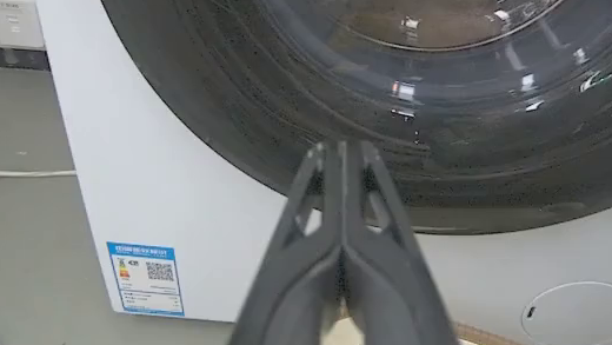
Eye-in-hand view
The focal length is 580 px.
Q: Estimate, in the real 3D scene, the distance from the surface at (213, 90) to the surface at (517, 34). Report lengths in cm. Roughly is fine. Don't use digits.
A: Twenty-five centimetres.
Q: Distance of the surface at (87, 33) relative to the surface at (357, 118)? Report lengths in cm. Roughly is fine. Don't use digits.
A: Twenty-two centimetres.
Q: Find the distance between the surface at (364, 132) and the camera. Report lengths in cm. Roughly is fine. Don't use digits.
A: Forty-five centimetres.
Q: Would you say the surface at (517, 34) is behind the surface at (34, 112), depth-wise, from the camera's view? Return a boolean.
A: False
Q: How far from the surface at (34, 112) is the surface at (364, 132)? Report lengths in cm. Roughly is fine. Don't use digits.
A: Seventy-nine centimetres.
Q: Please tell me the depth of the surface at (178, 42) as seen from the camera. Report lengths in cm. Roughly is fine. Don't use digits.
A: Forty-one centimetres.
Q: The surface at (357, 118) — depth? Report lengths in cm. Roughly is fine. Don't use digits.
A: Forty-five centimetres.
